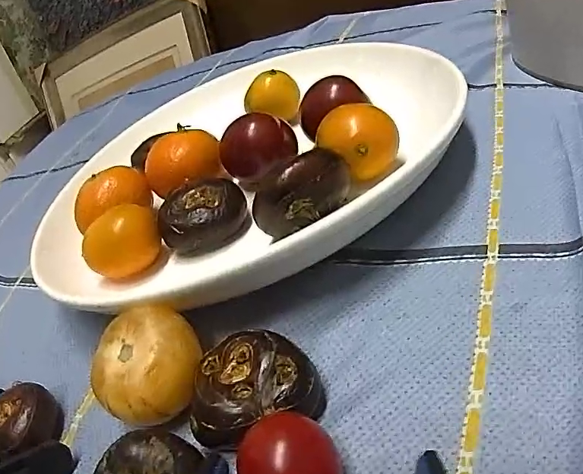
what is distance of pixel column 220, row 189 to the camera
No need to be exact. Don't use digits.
Nine inches
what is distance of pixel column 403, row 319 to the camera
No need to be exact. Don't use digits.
Six inches
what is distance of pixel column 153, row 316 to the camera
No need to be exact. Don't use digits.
Six inches
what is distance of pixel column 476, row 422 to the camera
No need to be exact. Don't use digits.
Five inches
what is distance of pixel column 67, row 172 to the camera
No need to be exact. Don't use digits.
Eighteen inches
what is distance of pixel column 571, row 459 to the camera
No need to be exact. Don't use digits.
Four inches
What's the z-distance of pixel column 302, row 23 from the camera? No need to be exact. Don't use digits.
Forty-two inches
